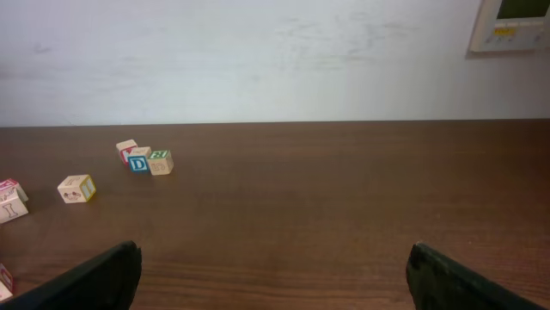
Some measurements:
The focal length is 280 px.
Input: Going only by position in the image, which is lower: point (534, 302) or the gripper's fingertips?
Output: point (534, 302)
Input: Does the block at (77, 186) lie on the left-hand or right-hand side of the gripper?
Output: left
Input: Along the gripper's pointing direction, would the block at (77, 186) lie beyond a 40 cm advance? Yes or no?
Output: no
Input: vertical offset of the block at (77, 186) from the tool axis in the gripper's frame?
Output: 13.2 cm down
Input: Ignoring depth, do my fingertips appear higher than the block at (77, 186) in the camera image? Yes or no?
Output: no
